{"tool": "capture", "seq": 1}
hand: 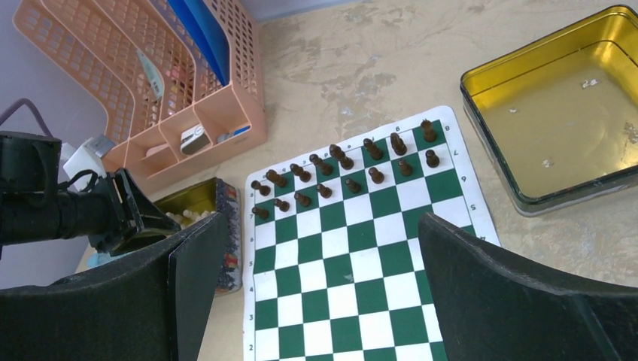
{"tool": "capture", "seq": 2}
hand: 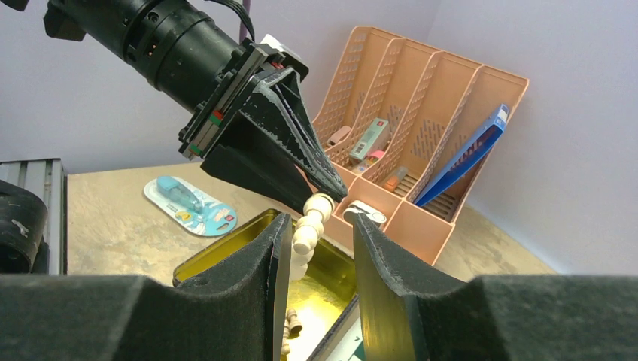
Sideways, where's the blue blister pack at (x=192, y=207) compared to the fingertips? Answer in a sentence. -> For the fingers to line up with the blue blister pack at (x=192, y=207), the hand should shift 202 millimeters left.
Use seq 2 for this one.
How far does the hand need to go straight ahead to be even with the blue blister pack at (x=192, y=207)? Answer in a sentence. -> The remaining forward travel before the fingers are even with the blue blister pack at (x=192, y=207) is 205 millimeters.
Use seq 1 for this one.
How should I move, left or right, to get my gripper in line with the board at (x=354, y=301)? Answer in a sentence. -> Measured against the claw, the board at (x=354, y=301) lies right.
